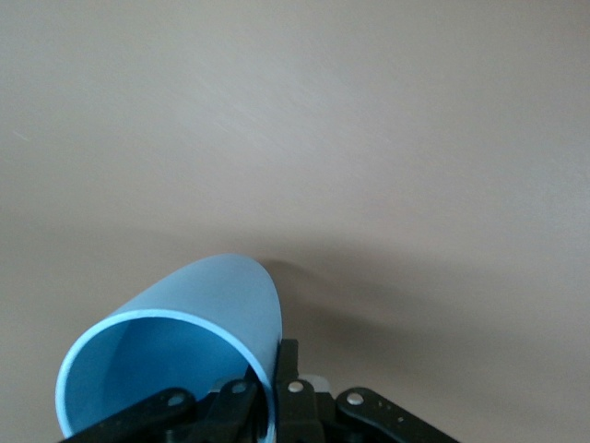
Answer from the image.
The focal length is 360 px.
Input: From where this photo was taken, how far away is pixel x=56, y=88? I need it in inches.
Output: Pixel x=56, y=88 sits about 10.9 inches away.
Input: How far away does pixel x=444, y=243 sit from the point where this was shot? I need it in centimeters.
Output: Roughly 27.5 centimeters.
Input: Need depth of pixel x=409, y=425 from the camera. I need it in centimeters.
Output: About 9.6 centimeters from the camera.
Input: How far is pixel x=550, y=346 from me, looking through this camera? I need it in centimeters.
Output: About 28.0 centimeters from the camera.
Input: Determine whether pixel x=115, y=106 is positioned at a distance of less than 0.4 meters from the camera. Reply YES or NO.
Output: YES.
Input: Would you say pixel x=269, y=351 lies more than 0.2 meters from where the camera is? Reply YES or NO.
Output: NO.
